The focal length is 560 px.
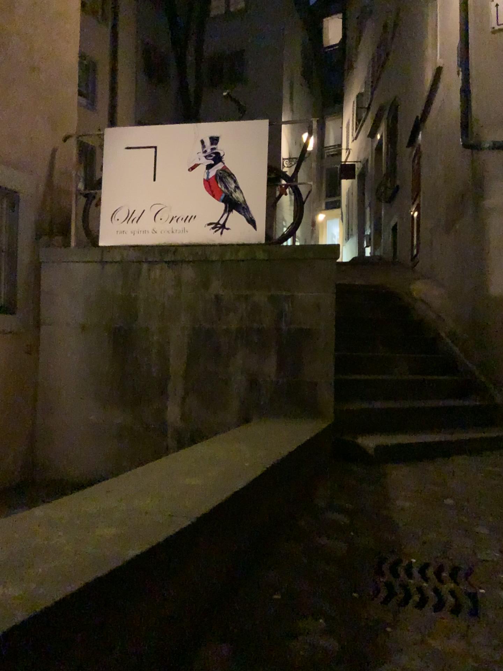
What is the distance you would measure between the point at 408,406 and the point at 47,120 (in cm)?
355

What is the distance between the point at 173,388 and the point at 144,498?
90.0 inches

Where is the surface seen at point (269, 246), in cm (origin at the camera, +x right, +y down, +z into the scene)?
(14, -58, 394)

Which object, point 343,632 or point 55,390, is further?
point 55,390

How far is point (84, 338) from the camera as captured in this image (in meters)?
4.09

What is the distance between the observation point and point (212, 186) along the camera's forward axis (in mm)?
4031

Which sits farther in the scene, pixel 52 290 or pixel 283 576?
pixel 52 290

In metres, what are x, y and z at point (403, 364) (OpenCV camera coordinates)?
(1.37, 0.32, 4.98)

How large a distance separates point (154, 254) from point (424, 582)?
2.81 metres

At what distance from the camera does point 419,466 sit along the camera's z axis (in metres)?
3.40

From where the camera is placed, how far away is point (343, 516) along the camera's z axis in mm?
2623

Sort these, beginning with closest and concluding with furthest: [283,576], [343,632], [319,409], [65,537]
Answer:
1. [65,537]
2. [343,632]
3. [283,576]
4. [319,409]

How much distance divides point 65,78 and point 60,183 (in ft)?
2.81

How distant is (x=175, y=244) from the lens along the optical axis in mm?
4035

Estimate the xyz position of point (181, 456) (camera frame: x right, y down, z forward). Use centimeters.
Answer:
(-30, 54, 237)

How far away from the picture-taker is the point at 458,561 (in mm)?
2211

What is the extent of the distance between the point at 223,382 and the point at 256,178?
147 centimetres

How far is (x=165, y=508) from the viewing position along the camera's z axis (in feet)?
5.21

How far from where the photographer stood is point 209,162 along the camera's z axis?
4055mm

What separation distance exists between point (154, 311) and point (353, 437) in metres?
1.64

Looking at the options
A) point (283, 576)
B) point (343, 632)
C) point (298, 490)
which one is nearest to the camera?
point (343, 632)

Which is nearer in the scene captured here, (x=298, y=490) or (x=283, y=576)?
(x=283, y=576)

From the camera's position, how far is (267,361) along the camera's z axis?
12.6 ft
